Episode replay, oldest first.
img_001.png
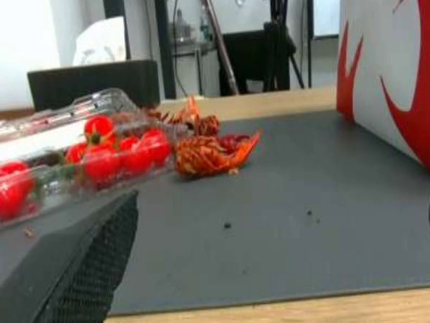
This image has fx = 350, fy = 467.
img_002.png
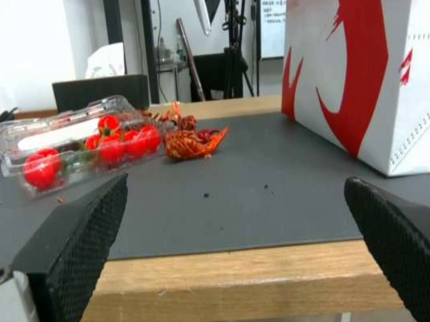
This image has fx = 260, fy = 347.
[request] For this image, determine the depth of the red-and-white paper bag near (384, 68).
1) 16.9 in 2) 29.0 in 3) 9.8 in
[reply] 3)
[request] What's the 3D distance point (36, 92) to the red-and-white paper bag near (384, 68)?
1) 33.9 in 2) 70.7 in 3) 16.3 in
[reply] 1)
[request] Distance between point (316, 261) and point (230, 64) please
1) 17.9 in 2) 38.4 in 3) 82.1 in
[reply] 3)
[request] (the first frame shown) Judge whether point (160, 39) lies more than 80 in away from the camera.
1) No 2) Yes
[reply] 1)
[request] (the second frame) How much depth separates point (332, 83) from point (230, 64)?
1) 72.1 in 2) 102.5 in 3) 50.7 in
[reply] 1)
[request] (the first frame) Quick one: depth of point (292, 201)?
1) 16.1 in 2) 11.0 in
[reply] 2)
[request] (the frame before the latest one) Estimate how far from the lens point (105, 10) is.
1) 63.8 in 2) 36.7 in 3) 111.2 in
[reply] 2)
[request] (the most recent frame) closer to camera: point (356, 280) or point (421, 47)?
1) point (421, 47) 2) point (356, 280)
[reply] 2)
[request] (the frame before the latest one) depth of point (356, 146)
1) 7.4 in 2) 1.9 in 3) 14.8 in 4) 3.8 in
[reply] 3)
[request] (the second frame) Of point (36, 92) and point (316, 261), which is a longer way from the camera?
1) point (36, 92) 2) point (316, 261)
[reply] 1)
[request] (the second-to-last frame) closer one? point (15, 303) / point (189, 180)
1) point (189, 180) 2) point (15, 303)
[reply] 2)
